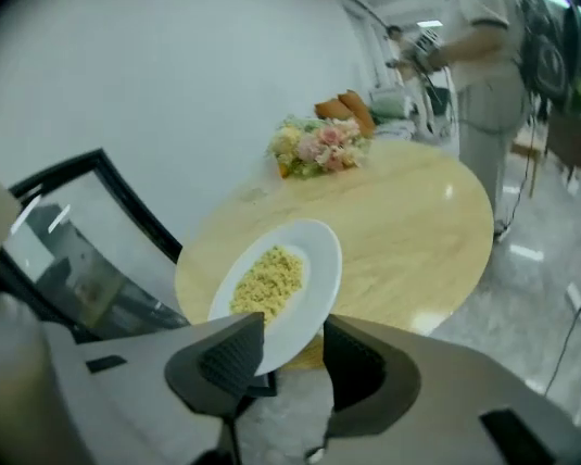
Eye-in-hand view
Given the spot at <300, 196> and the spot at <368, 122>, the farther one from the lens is the spot at <368, 122>.
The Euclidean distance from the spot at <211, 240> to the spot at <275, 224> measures 5.6 in.
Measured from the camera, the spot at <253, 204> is 13.9 in away.
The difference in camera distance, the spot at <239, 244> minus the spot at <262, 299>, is 4.1 in.
